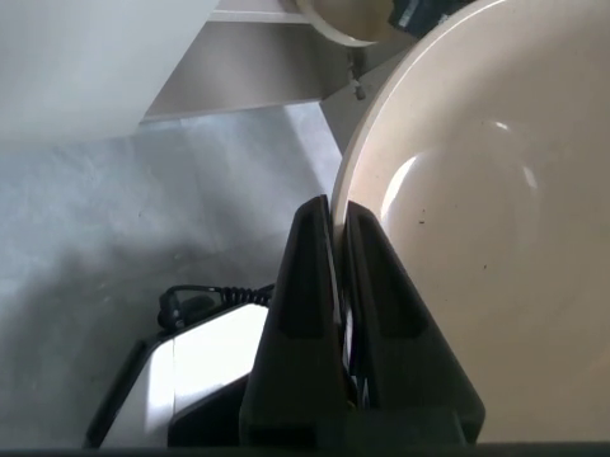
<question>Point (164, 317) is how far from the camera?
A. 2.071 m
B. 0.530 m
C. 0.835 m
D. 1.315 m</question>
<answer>B. 0.530 m</answer>
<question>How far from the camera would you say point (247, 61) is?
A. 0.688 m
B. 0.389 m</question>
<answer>A. 0.688 m</answer>
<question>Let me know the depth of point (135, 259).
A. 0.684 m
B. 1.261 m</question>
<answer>A. 0.684 m</answer>
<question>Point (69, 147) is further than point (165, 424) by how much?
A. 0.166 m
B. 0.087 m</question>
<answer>A. 0.166 m</answer>
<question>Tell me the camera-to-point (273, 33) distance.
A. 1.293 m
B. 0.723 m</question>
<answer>B. 0.723 m</answer>
